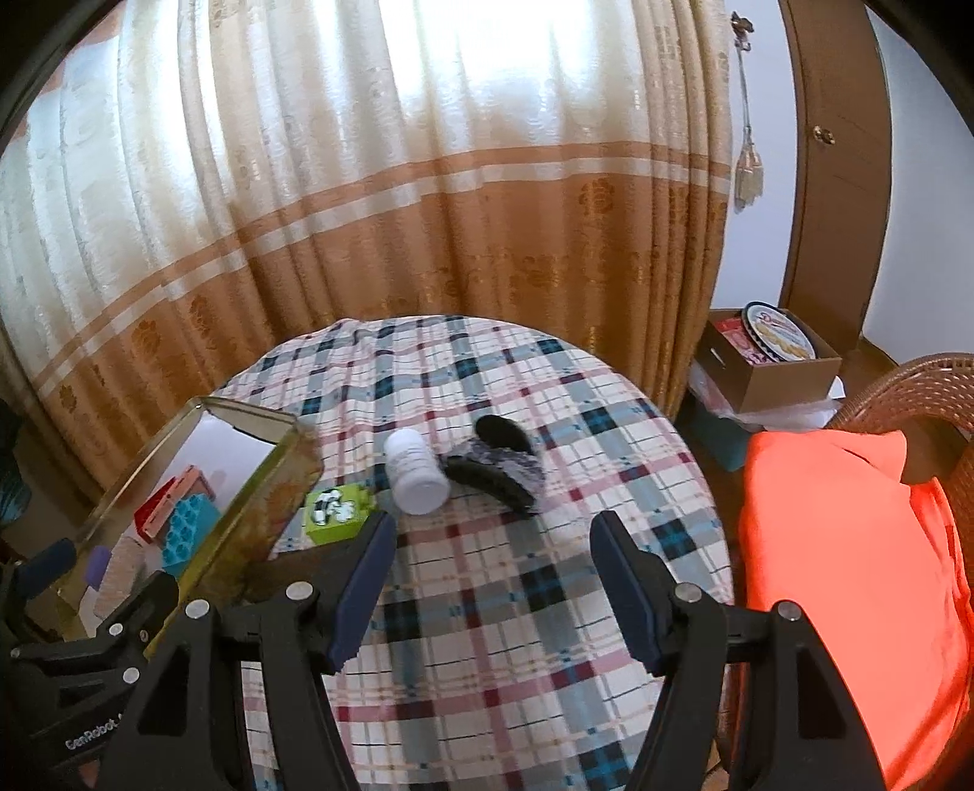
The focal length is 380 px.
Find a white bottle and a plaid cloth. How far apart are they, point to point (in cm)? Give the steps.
White bottle: at (417, 482), depth: about 22.1 cm
Plaid cloth: at (492, 671), depth: about 15.8 cm
Difference in the image plane: about 10.0 cm
Depth difference = 22.1 - 15.8 = 6.3 cm
Distance = sqrt(difference in the image plane^2 + depth difference^2) = sqrt(10.0^2 + 6.3^2) = 11.8 cm
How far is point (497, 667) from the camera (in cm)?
16.0
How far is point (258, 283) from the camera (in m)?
0.533
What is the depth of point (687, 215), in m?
0.584
